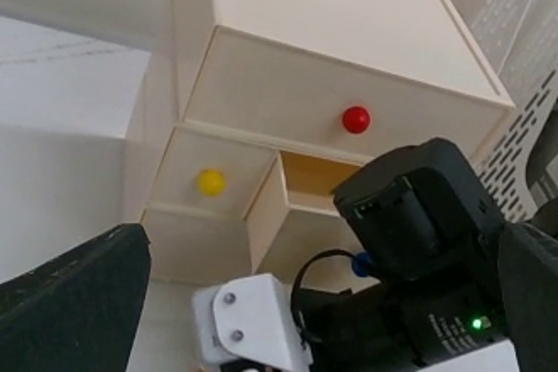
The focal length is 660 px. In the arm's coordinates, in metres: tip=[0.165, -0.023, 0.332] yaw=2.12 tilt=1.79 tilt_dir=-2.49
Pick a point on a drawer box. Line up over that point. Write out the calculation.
Drawer box: at (296, 32)
Spot straight below the gripper: below the picture
Offset right in the picture ≈ 0.012 m
Offset up in the picture ≈ 0.276 m
Picture right, in the arm's axes = (cos(yaw), sin(yaw)) = (cos(2.12), sin(2.12)) = (-0.522, 0.853)
Picture up, in the arm's axes = (-sin(yaw), cos(yaw)) = (-0.853, -0.522)
Move = offset right × picture right + offset up × picture up = 0.012 × (-0.522, 0.853) + 0.276 × (-0.853, -0.522) = (-0.242, -0.134) m
New position = tip + move = (0.165, -0.023) + (-0.242, -0.134) = (-0.077, -0.157) m
Distance to move = √((-0.242)² + (-0.134)²) = 0.277 m
Already lined up (within 0.02 m)? 0.277 ≥ 0.02, so no
